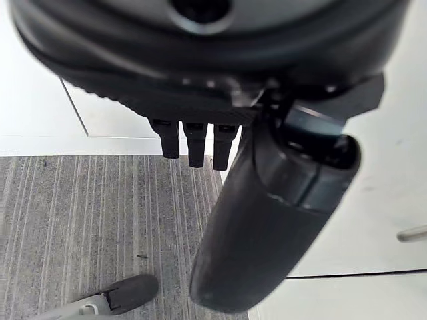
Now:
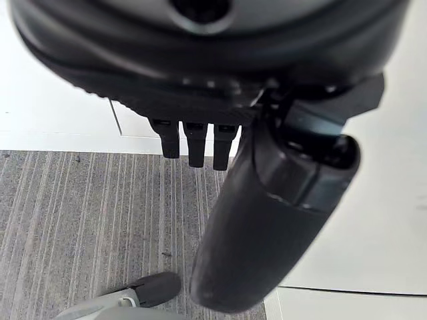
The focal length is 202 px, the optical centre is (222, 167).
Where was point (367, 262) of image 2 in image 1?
[324, 245]
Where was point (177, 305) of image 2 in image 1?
[154, 307]
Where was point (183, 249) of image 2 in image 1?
[160, 249]
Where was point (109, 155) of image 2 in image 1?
[77, 157]
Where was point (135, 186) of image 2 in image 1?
[107, 188]
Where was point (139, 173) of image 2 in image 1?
[111, 174]
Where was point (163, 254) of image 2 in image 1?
[138, 256]
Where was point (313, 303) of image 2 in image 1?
[284, 291]
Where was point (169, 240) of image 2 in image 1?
[144, 241]
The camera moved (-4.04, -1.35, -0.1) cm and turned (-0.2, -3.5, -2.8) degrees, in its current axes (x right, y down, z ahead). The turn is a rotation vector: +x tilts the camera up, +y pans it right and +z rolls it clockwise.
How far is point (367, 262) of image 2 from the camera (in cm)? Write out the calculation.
Match in image 1: (324, 245)
Lens distortion: small
Corrected for the turn = (324, 245) rotated by (0.2, 3.5, 2.8) degrees = (336, 252)
Shift in x = 336 − 367 = -31 px
Pixels from centre = 336 − 222 = 114 px
Depth = (focal length × move right − pixels from centre × move ahead) / shift = (202 × (-4.04) − 114 × (-0.1)) / (-31) = (-816.08 − (-11.4)) / (-31) = -804.68 / (-31) = 26.0 cm
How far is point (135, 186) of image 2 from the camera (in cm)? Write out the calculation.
Match in image 1: (107, 188)
Lens distortion: small
Corrected for the turn = (107, 188) rotated by (0.2, 3.5, 2.8) degrees = (122, 181)
Shift in x = 122 − 135 = -13 px
Pixels from centre = 122 − 222 = -100 px
Depth = (focal length × move right − pixels from centre × move ahead) / shift = (202 × (-4.04) − (-100) × (-0.1)) / (-13) = (-816.08 − 10) / (-13) = -826.08 / (-13) = 63.5 cm
